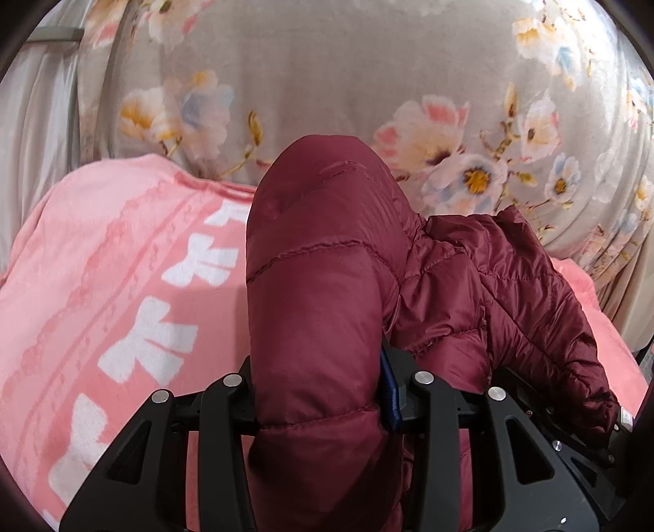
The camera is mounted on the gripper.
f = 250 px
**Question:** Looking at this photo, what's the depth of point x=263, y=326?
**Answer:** About 8.4 cm

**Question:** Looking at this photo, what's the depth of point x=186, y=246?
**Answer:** About 34.2 cm

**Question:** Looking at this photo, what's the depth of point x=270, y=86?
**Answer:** About 35.1 cm

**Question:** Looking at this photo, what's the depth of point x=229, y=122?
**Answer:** About 39.7 cm

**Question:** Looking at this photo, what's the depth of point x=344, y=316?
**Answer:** About 8.5 cm

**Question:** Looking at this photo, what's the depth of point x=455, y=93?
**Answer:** About 33.5 cm

